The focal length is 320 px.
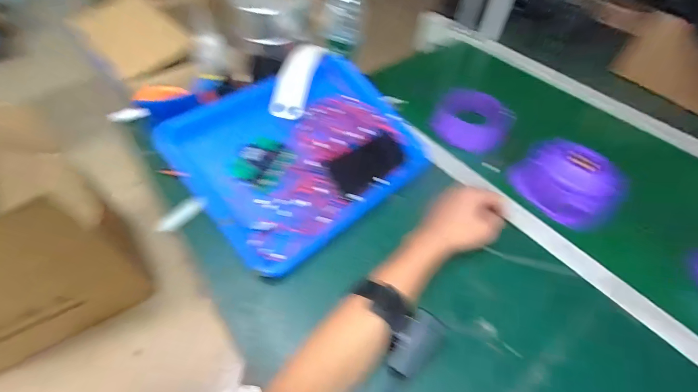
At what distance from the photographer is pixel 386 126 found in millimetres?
532

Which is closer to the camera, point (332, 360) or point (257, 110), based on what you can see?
point (332, 360)

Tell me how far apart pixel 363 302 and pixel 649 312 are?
381mm

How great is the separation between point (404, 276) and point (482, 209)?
15.5 cm

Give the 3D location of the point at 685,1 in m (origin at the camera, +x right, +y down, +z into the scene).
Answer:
(0.701, -0.407, 0.668)

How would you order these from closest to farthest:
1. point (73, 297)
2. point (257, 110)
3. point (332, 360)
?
point (332, 360) < point (257, 110) < point (73, 297)

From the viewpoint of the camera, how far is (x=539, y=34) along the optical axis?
92.1cm

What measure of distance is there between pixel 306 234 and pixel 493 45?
0.782m

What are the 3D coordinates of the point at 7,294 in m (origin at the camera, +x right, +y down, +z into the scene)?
(-0.846, 0.244, 0.793)

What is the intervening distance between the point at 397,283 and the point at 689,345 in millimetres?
366

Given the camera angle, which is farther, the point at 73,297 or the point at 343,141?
the point at 73,297

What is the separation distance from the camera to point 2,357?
892 mm

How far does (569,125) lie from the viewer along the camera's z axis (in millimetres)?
969

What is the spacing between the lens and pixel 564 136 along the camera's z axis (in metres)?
0.992

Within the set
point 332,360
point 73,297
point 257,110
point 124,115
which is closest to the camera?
point 332,360

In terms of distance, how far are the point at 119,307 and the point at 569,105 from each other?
1548 millimetres

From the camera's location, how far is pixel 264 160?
1.501 feet

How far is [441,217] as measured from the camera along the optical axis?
41.4 cm

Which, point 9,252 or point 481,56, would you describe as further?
point 481,56

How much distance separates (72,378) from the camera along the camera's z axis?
3.085 feet

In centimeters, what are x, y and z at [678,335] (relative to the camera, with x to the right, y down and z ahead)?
(40.4, 17.2, 39.4)

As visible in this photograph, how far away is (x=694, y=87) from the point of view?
0.687 m

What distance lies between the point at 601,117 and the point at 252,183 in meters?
0.958
